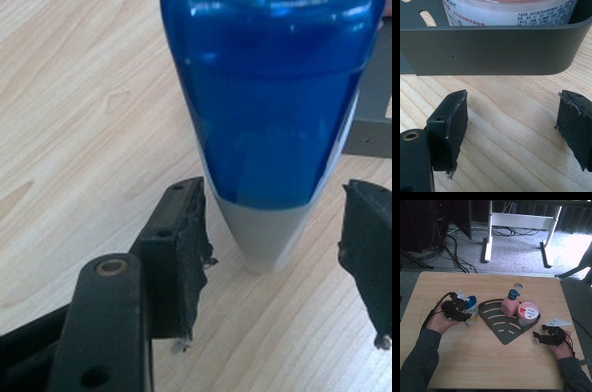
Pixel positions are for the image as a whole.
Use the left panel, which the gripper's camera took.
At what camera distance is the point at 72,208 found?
0.746ft

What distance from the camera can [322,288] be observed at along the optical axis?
0.19m

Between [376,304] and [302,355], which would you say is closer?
[376,304]

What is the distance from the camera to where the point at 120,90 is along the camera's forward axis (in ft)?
0.81

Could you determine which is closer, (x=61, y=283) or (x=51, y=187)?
(x=61, y=283)

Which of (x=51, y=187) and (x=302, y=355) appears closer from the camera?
(x=302, y=355)

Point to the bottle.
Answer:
(273, 105)

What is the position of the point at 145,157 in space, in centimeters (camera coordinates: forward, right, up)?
(22.9, -3.0, 2.4)

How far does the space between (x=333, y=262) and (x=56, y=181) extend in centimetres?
17.5

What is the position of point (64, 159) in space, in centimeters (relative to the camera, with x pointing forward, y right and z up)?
(23.9, -8.3, 2.3)

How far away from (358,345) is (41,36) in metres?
0.29

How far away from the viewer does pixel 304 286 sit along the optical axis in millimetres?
188

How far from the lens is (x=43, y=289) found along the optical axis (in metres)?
0.21

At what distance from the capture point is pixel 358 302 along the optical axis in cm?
18.0

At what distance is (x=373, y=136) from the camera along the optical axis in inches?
7.02

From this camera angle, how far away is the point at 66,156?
0.787 ft

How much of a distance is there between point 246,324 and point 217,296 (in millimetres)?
21

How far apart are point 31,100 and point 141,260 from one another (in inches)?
8.68
